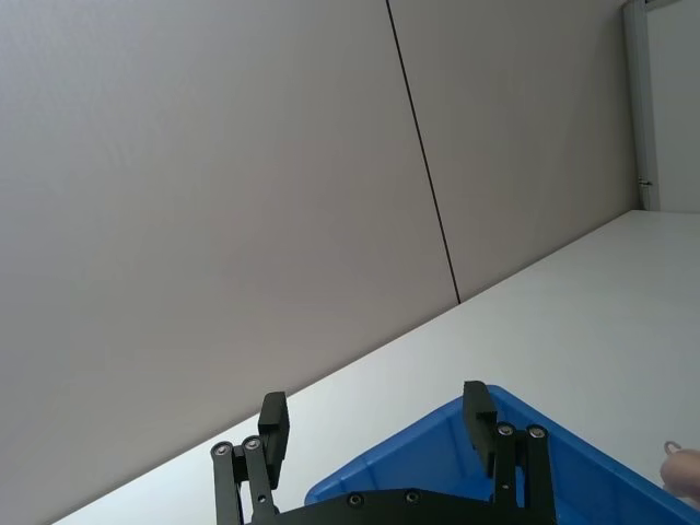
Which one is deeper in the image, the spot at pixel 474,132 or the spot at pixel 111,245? The spot at pixel 474,132
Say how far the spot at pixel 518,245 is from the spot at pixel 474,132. 200 millimetres
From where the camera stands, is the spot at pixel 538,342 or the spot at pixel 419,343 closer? The spot at pixel 538,342
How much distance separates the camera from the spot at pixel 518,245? 694 millimetres
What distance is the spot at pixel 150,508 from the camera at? 421 millimetres
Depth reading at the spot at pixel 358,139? 552 millimetres
